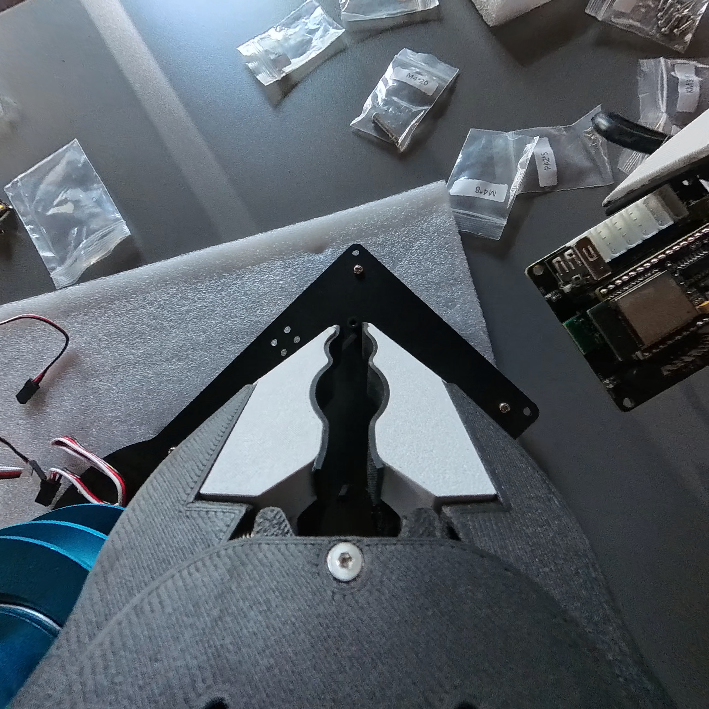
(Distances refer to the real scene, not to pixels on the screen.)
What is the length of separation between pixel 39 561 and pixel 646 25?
37.1 cm

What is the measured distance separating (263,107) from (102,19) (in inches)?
5.99

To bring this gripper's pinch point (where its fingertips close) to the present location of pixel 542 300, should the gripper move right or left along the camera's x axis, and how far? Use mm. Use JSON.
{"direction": "right", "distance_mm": 103}

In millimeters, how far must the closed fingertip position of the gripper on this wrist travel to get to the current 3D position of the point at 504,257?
95

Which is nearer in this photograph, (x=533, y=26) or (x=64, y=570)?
(x=64, y=570)

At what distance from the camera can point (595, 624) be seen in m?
0.05

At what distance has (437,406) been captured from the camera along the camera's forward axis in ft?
0.28

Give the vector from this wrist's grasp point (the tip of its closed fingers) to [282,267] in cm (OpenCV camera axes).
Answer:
(-4.2, -3.7, 2.4)

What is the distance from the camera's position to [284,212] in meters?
0.18

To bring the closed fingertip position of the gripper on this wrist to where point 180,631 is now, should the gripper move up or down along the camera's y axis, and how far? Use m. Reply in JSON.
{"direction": "down", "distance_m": 0.054}

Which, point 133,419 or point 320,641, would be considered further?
point 133,419

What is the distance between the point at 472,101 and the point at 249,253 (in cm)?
16.4

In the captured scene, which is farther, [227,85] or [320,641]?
[227,85]

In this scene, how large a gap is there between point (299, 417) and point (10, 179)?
0.967ft

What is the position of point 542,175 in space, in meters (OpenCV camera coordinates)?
(0.107, -0.102, 0.169)

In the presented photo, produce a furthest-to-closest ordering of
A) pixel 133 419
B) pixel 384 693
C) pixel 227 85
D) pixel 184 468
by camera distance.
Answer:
pixel 227 85, pixel 133 419, pixel 184 468, pixel 384 693

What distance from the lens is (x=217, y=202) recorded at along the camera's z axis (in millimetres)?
191

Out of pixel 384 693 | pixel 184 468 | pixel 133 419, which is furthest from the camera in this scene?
pixel 133 419

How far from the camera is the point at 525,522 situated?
5.9 cm

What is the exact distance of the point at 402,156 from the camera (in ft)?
0.59

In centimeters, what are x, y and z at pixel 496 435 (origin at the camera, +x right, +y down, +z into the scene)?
(3.7, 2.1, 7.7)

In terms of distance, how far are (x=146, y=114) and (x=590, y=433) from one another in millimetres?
338

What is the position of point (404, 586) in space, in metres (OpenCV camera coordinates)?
(0.008, 0.037, 0.047)

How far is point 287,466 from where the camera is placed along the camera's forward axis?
0.07 m

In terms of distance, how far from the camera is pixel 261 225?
0.18 m

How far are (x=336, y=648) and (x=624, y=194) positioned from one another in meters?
0.15

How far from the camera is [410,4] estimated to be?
0.623ft
